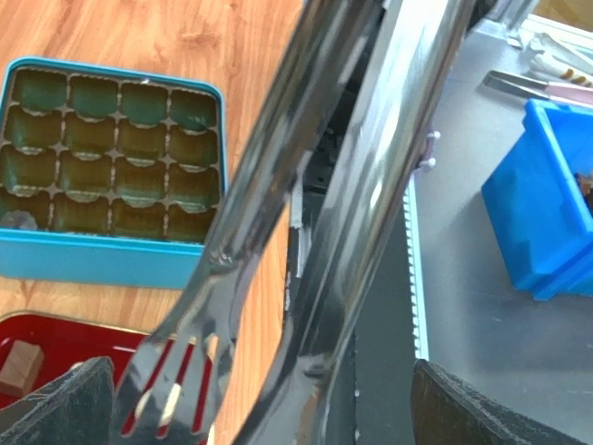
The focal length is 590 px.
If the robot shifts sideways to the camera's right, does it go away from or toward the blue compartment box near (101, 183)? away from
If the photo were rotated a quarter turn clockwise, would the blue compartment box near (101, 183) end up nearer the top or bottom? top
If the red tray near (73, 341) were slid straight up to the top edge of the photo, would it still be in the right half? no
